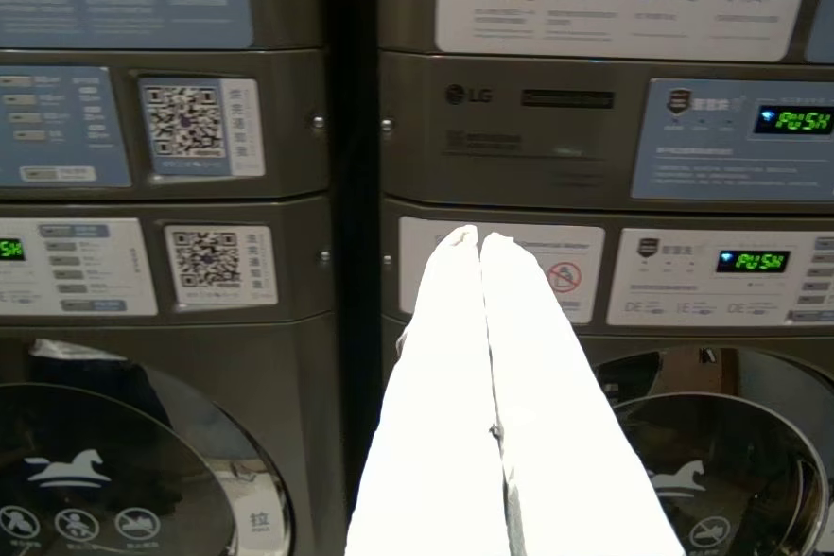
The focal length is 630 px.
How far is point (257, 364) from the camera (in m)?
0.673
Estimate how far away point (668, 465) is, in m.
0.748
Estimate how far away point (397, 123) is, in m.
0.559
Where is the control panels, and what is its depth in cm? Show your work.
Location: (801, 140)
Opposite edges: (802, 201), (804, 81)
Size in pixels = √((804 − 802)² + (201 − 81)²) = 120 px
Physical size ≈ 10.8 cm
Distance from the camera = focal length × physical size ÷ size in pixels = 630 × 10.8 ÷ 120 = 56.7 cm
